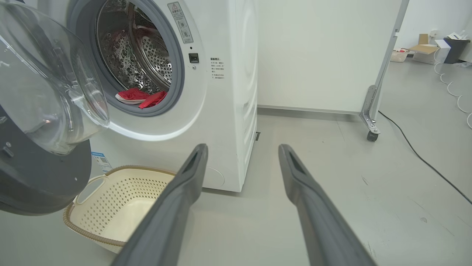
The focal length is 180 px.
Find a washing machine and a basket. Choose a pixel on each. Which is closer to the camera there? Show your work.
Washing machine: at (171, 46), depth ~ 37.5 cm
Basket: at (104, 215), depth ~ 51.2 cm
Compare the depths: 37.5 < 51.2
Answer: washing machine
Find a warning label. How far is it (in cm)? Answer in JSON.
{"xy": [187, 33], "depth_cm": 36.0}
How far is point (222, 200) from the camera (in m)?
0.578
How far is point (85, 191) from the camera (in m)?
0.467
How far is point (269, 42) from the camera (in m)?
0.824
